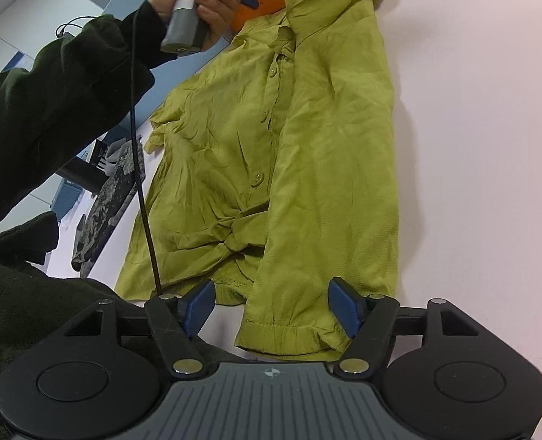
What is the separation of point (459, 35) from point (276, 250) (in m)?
0.259

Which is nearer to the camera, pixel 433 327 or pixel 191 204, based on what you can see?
pixel 433 327

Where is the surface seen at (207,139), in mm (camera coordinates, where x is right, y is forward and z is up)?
(-79, 338, 101)

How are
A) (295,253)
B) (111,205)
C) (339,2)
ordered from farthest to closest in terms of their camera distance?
(111,205), (339,2), (295,253)

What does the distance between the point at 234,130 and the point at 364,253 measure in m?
0.217

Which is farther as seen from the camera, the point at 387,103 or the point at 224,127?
the point at 224,127

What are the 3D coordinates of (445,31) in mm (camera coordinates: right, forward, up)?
(171, 190, 183)

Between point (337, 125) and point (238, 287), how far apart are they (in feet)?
0.466

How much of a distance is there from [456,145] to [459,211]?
0.049 meters

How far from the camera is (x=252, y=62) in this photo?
0.345m

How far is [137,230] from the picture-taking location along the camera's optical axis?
1.193 ft

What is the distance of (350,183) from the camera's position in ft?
0.573

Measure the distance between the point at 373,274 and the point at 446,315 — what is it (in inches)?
2.55

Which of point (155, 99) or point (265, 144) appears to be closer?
point (265, 144)

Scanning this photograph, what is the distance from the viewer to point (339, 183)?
18.0 centimetres

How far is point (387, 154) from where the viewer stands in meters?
0.165

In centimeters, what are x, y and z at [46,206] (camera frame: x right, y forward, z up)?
(-200.0, 192.8, 11.2)

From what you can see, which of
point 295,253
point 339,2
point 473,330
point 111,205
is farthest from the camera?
point 111,205

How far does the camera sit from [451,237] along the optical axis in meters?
0.138

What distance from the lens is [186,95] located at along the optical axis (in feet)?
1.475

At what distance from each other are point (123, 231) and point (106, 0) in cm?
357.1

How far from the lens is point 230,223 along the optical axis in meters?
0.234

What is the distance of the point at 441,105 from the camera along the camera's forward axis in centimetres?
17.2
